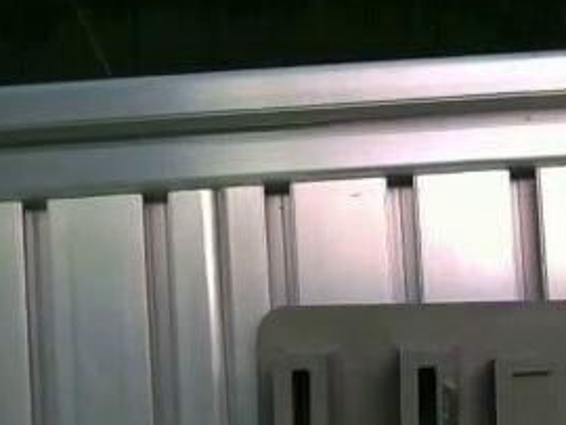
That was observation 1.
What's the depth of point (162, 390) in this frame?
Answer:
267 mm
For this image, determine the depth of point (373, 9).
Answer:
1098 mm
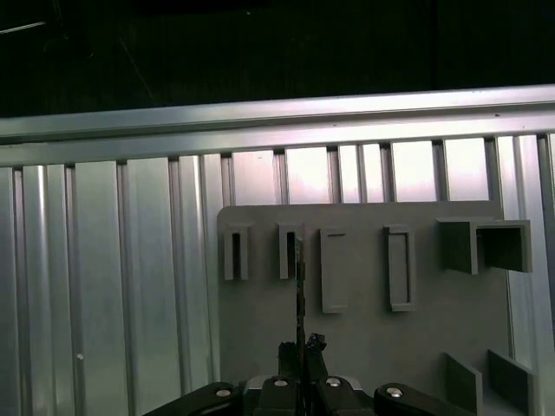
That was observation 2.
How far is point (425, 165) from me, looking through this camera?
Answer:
254 mm
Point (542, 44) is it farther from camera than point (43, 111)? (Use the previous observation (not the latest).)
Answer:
Yes
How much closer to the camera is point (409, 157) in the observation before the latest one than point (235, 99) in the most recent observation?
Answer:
781 mm
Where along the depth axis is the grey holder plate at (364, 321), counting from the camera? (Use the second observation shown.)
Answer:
245 mm
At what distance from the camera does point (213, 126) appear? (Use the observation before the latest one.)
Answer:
278 mm
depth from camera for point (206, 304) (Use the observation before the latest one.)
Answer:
269 mm
